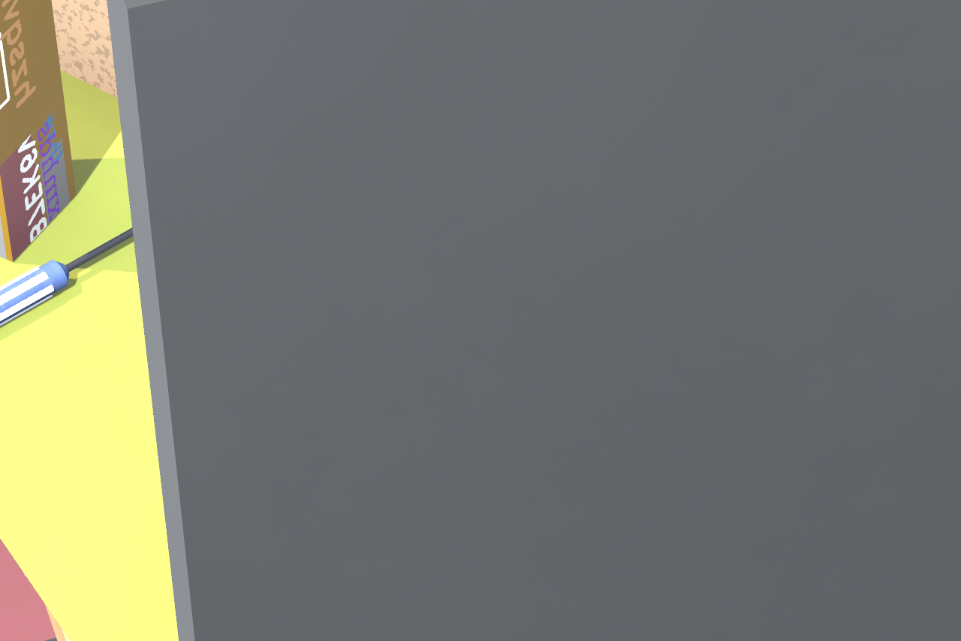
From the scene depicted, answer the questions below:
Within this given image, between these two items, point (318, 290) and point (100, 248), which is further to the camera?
point (100, 248)

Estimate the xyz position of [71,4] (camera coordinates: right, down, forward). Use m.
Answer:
(-0.169, -0.131, 1.409)

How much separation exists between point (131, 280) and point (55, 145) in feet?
0.203

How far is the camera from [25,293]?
133.3cm

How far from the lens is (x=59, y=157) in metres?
1.364

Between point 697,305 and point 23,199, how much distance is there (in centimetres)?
61.8

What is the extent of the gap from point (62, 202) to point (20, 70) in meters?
0.083

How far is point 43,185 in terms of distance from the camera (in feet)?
4.462

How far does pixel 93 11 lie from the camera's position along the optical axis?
4.602 ft

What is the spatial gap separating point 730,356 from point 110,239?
601 millimetres

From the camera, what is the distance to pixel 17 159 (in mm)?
1334

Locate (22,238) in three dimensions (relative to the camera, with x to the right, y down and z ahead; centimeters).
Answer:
(-18.2, -3.3, 136.0)

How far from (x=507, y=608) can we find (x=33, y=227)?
0.576m

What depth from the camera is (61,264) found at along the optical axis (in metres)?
1.344

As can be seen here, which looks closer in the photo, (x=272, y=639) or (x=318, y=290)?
(x=318, y=290)

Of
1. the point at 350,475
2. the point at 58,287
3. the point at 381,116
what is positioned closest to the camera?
the point at 381,116

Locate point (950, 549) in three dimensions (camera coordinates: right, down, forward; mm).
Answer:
(121, 59, 876)

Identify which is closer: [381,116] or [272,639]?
[381,116]

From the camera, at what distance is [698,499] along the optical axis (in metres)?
0.827

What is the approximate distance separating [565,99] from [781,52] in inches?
1.95

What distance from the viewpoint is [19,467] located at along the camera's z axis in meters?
1.283

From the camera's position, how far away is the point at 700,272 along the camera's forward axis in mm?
771

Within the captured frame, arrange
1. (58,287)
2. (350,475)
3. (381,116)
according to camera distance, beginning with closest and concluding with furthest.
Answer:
(381,116)
(350,475)
(58,287)
